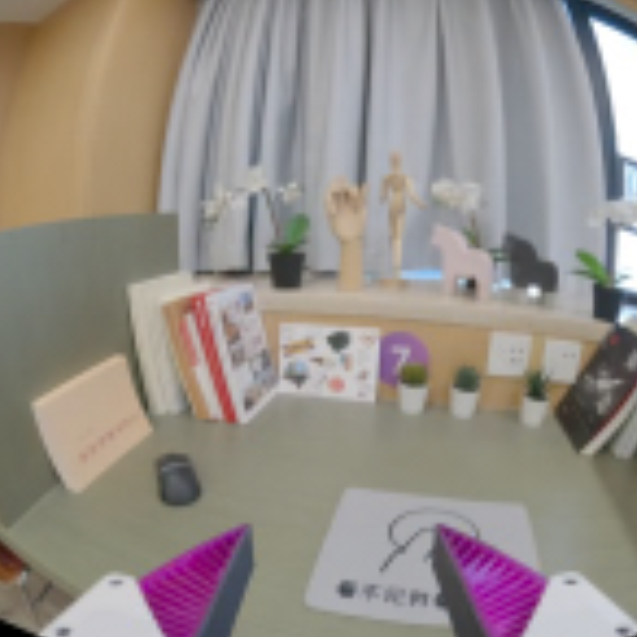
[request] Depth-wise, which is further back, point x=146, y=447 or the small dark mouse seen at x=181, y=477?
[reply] Point x=146, y=447
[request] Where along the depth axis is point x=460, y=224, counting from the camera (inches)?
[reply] 41.9 in
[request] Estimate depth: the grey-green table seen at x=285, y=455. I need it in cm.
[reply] 56.6 cm
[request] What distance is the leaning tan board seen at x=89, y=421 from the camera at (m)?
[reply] 0.505 m
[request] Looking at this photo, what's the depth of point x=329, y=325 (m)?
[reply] 0.765 m
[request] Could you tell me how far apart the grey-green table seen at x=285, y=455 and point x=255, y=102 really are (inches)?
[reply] 38.4 in
